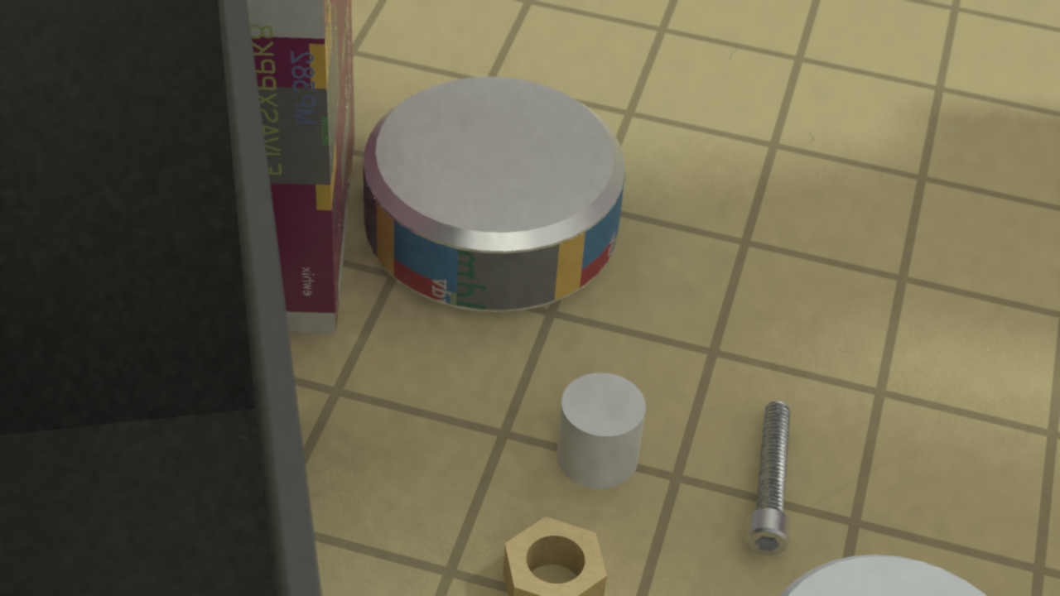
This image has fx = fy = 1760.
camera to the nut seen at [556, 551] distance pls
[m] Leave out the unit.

0.494

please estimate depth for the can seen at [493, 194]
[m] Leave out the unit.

0.555

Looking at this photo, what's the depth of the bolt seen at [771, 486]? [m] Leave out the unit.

0.511

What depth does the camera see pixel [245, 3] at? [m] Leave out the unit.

0.311

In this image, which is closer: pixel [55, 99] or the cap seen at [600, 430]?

pixel [55, 99]

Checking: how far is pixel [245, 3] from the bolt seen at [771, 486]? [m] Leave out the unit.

0.256

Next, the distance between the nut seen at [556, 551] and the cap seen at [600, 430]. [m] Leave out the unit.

0.037

